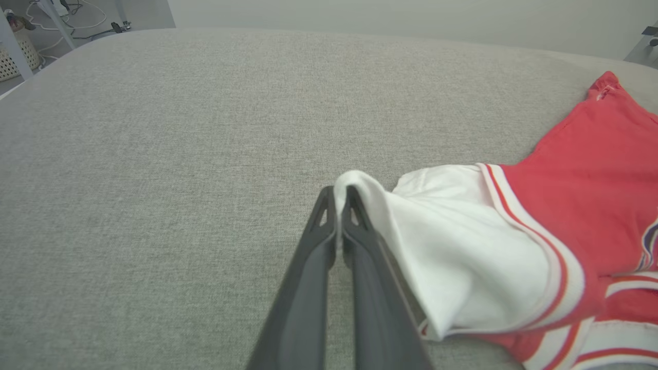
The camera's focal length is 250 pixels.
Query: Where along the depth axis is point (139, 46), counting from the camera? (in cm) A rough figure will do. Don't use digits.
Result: Thirty-one centimetres
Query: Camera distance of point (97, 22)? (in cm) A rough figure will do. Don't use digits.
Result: One hundred twenty-seven centimetres
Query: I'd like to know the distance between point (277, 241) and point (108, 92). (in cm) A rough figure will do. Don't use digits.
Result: Twenty-four centimetres
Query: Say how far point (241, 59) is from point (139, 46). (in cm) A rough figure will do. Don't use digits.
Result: Fifteen centimetres
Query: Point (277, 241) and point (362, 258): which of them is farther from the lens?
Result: Point (277, 241)
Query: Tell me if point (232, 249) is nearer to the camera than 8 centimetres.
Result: No
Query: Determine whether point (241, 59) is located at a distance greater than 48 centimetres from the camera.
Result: No
